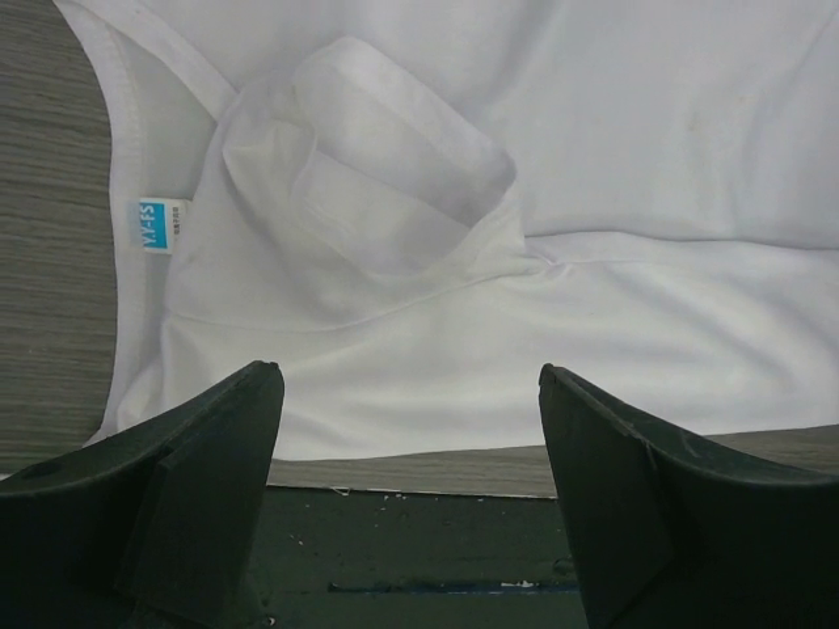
Give the coordinates of the blue label relative to where the fingertips meet when the gripper is closed, in meters, camera axes x right, y down, z forward. [-0.113, -0.063, 0.072]
